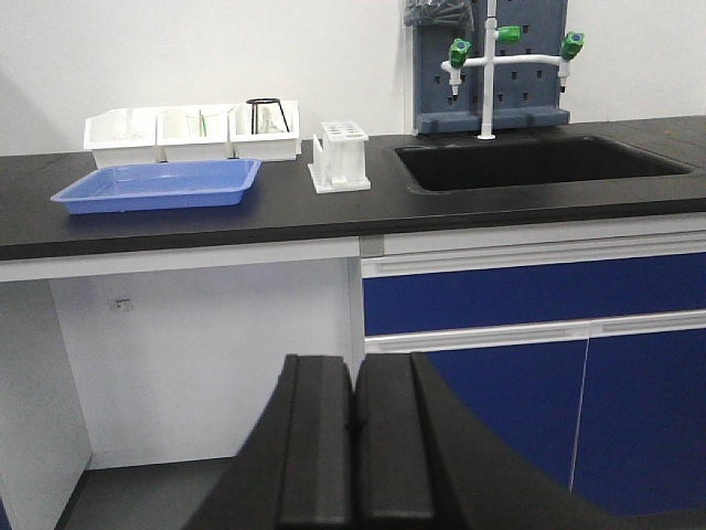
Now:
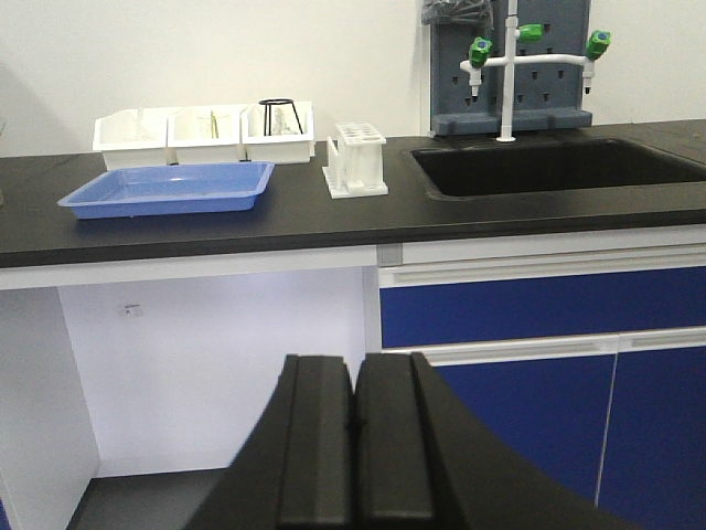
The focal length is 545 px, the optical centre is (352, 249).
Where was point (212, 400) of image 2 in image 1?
[202, 392]
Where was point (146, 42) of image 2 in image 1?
[134, 43]
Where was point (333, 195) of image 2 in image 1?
[318, 191]
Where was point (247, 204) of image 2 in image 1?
[235, 199]
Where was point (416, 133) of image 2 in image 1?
[400, 131]
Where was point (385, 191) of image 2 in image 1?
[368, 186]
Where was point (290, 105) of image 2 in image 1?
[277, 104]
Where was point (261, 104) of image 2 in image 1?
[249, 103]
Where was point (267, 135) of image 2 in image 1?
[254, 133]
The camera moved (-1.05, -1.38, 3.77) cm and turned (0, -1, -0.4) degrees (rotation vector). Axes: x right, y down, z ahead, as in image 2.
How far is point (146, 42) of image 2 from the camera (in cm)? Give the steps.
Same point in image 1: (134, 43)
Lens distortion: small
Corrected for the turn = (134, 43) rotated by (0, 1, 0.4) degrees = (146, 43)
Parallax in y = 43 - 42 = 1 px, too small to triangulate
Estimated depth ≈ 136.7 cm
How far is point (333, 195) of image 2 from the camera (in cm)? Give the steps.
Same point in image 1: (318, 191)
Lens distortion: small
Corrected for the turn = (318, 191) rotated by (0, 1, 0.4) degrees = (328, 191)
Parallax in x = 328 - 333 = -5 px, too small to triangulate
Estimated depth ≈ 94.6 cm
